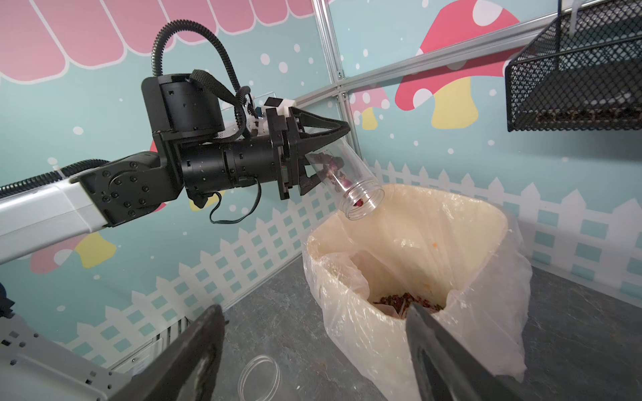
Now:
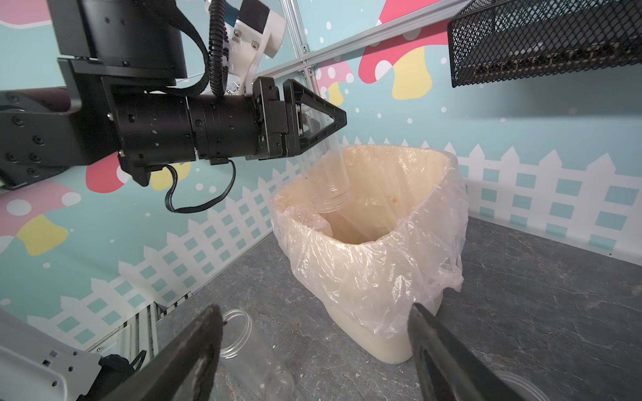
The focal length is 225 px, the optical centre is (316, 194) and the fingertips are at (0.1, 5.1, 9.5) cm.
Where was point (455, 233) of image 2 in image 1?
[516, 310]
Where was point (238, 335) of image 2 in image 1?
[266, 388]
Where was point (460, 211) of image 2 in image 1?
[521, 283]
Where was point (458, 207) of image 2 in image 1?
[519, 279]
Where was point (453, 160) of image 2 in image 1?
[511, 220]
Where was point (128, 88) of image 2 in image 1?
[189, 144]
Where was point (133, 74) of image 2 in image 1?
[196, 134]
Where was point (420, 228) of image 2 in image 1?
[475, 308]
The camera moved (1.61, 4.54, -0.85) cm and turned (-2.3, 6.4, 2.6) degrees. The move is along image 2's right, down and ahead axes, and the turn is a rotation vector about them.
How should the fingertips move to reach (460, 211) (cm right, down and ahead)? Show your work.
Match in image 1: (521, 283)
Lens distortion: small, but non-square pixels can throw off triangulation
Depth by eye ≈ 25.3 cm
Right of the camera ≈ 16.3 cm
Down from the camera ≈ 1.8 cm
From the fingertips = (right, down, depth) - fingertips = (16.3, 1.8, 25.3) - (0.1, 5.1, 9.5) = (16.2, -3.3, 15.8) cm
Between the fingers? no
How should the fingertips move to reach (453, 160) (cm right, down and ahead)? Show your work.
Match in image 1: (511, 220)
Lens distortion: small, but non-square pixels can throw off triangulation
Depth by eye ≈ 27.9 cm
Right of the camera ≈ 17.1 cm
Down from the camera ≈ -3.9 cm
From the fingertips = (right, down, depth) - fingertips = (17.1, -3.9, 27.9) - (0.1, 5.1, 9.5) = (17.0, -9.0, 18.4) cm
Between the fingers? no
